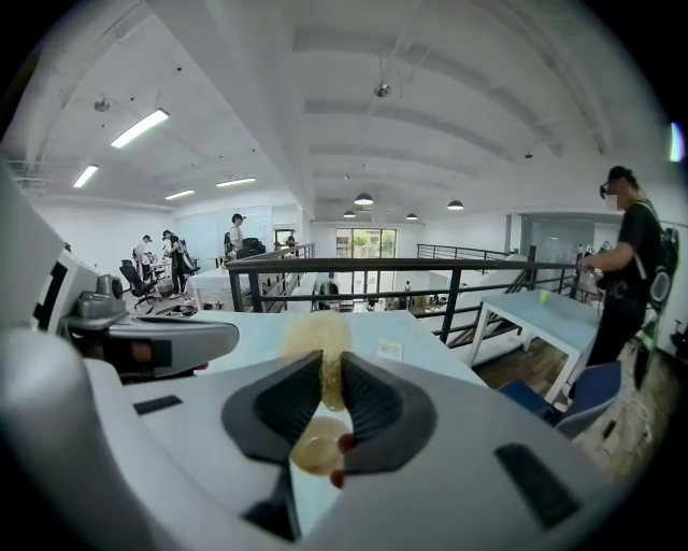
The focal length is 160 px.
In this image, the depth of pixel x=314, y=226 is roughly 635.2cm.
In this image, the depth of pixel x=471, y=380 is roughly 33.4cm.
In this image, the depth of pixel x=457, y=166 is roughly 360.6cm.
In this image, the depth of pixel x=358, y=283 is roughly 715.3cm.
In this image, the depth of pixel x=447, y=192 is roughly 508.7cm.
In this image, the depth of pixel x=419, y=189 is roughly 528.3cm.
